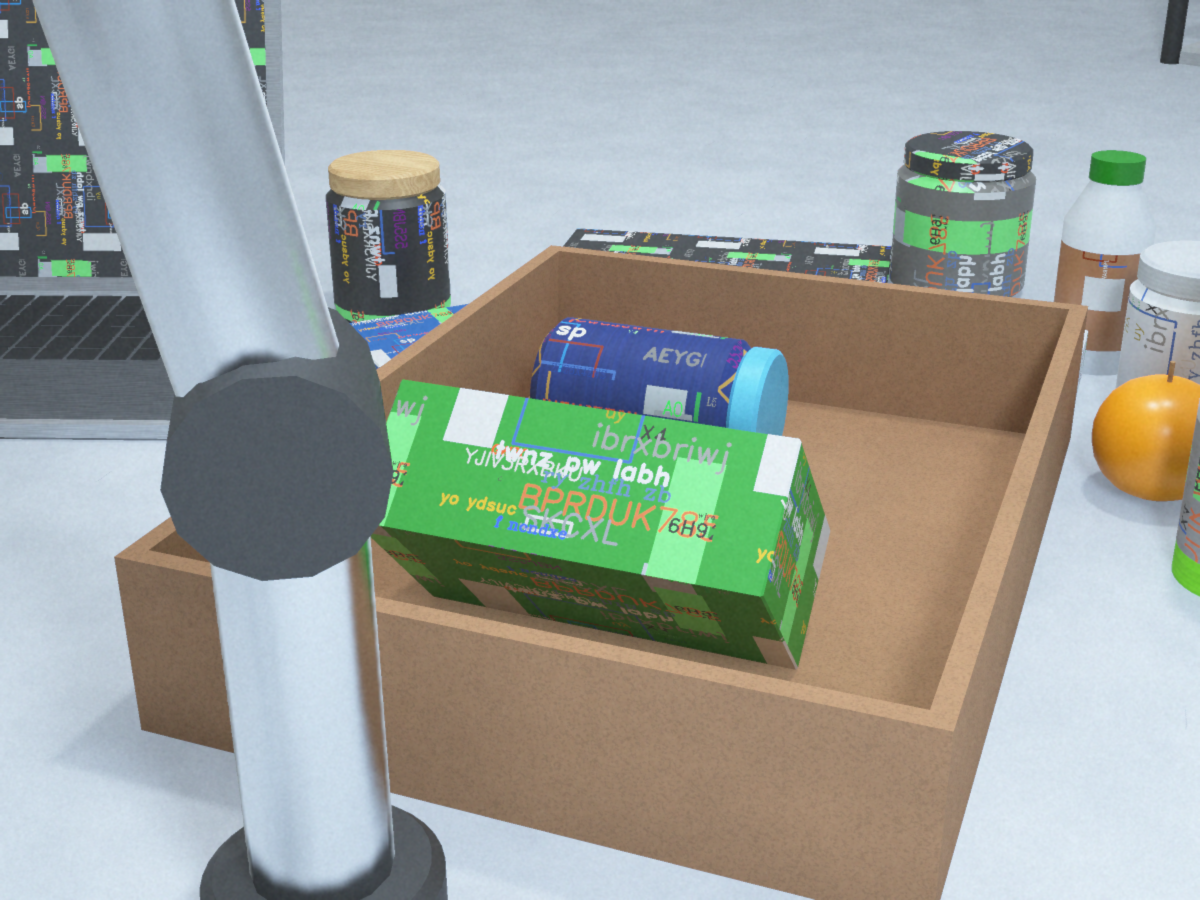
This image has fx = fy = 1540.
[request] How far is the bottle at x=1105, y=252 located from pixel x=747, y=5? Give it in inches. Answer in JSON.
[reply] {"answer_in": 54.4}
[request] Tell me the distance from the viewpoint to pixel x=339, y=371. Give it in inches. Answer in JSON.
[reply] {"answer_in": 15.1}
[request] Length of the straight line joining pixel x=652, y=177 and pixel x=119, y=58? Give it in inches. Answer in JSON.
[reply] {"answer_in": 39.4}
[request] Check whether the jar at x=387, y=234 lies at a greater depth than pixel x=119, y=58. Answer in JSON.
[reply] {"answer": true}
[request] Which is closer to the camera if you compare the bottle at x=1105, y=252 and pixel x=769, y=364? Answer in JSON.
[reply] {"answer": "pixel x=769, y=364"}
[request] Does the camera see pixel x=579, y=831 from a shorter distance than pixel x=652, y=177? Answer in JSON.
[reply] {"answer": true}
